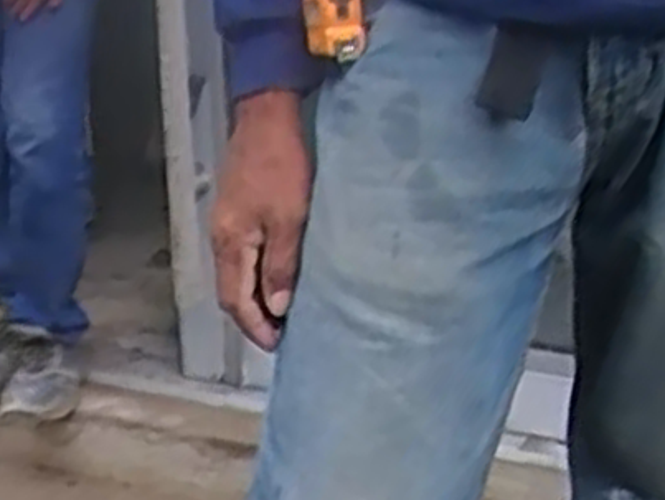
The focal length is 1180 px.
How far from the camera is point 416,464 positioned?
0.76 meters

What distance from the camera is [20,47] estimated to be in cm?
179.4

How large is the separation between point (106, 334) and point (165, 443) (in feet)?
1.67

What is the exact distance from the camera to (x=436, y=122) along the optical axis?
0.71 metres

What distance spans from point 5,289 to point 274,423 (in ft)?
4.26

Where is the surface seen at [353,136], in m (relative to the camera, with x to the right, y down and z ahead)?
(0.013, -0.072, 0.746)

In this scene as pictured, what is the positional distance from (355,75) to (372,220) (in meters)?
0.10

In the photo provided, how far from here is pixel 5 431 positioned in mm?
2002

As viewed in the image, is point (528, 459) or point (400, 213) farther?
point (528, 459)

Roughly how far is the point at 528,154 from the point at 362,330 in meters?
0.15

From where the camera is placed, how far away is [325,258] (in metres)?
0.75

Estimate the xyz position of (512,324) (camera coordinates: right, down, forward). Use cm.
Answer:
(11.7, 4.8, 78.6)

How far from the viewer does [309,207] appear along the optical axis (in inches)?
30.10

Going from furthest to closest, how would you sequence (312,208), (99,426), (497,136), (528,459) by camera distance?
(99,426), (528,459), (312,208), (497,136)

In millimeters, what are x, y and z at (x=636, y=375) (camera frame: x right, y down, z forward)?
(202, 83, 812)

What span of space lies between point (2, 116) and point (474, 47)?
1282mm

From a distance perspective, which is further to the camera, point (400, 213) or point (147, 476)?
point (147, 476)

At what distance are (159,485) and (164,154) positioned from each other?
1.701ft

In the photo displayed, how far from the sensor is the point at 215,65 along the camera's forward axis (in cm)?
195.2

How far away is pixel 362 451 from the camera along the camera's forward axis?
2.354 feet

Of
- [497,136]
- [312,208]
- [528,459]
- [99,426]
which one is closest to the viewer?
[497,136]

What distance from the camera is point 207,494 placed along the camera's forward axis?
69.40 inches

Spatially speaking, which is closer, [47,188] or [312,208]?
[312,208]
